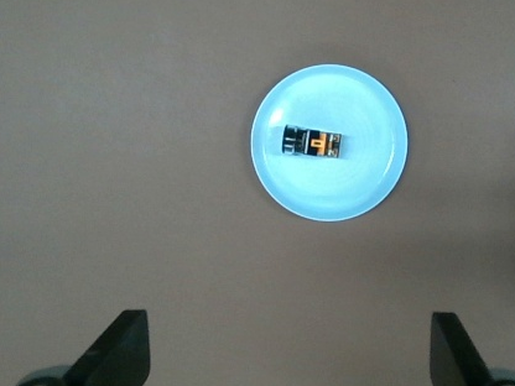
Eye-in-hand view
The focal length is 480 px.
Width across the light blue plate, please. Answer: About 18.6 cm.
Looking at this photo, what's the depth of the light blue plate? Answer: About 58.3 cm.
